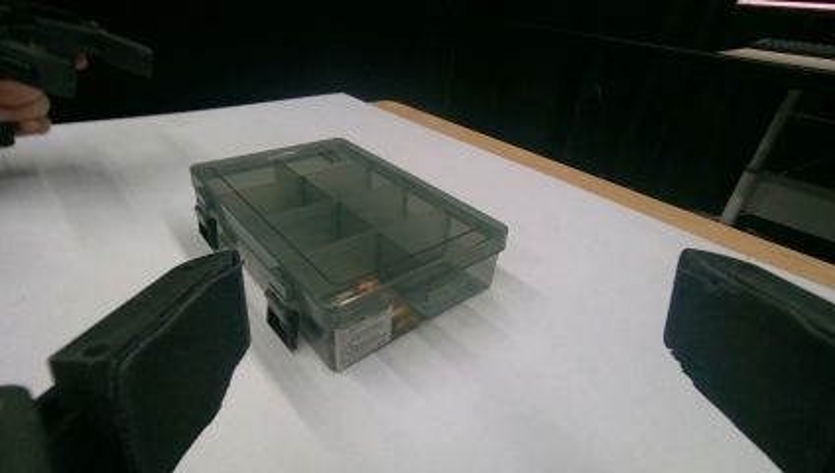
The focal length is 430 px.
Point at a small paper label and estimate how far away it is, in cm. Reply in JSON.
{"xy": [367, 336], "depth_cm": 22.3}
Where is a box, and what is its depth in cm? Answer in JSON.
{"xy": [367, 251], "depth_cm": 24.8}
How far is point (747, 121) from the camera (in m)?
1.619
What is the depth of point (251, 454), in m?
0.182
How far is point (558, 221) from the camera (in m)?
0.383
